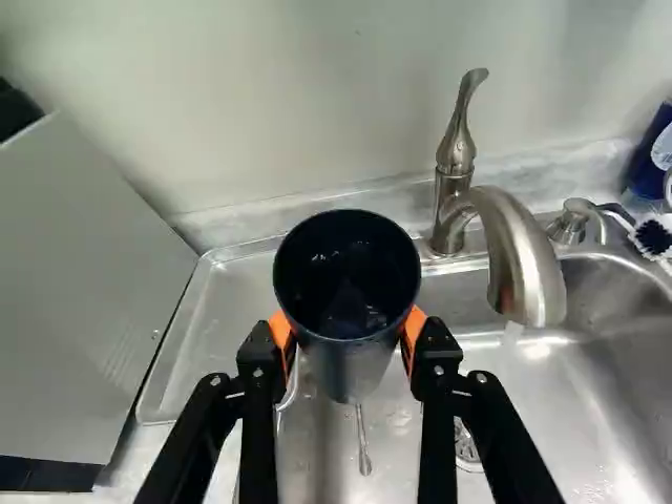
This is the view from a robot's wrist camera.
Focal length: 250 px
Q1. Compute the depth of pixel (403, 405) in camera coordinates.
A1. 48.6 centimeters

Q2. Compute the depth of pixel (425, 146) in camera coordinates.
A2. 42.1 centimeters

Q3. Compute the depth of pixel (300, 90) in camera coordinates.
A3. 35.5 centimeters

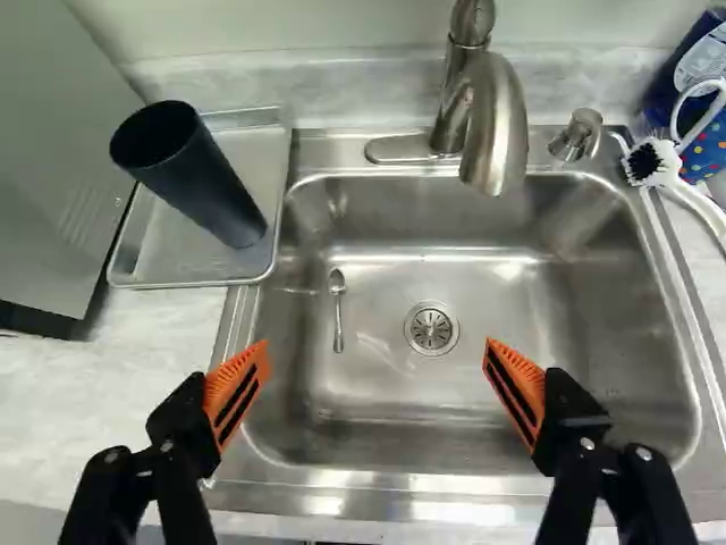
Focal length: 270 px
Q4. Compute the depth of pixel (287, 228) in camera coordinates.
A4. 44.5 centimeters

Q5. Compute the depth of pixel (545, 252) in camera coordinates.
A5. 53.7 centimeters

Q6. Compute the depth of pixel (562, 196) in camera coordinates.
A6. 45.5 centimeters

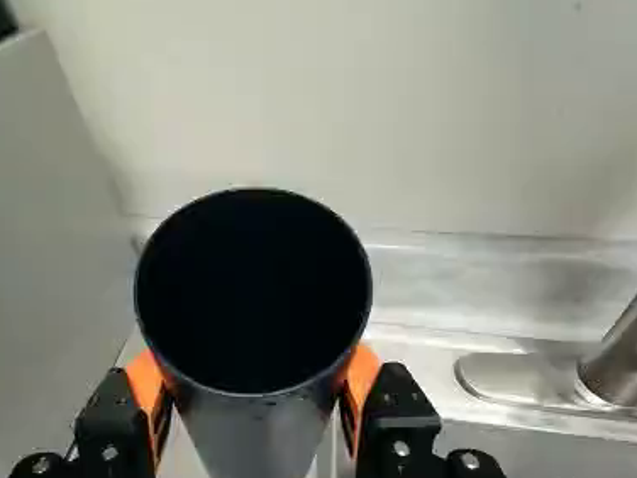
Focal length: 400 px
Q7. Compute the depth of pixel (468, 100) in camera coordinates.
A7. 37.9 centimeters

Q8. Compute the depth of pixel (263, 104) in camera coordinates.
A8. 39.0 centimeters

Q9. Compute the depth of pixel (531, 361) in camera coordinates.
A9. 44.8 centimeters

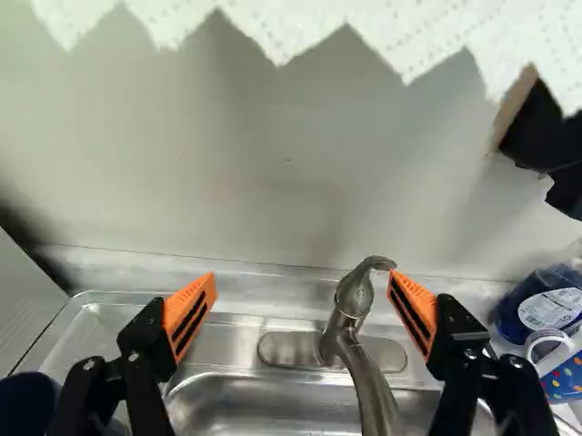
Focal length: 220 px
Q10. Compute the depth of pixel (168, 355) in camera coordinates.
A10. 12.0 centimeters

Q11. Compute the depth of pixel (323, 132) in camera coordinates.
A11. 25.3 centimeters

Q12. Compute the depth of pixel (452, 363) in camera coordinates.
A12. 10.2 centimeters

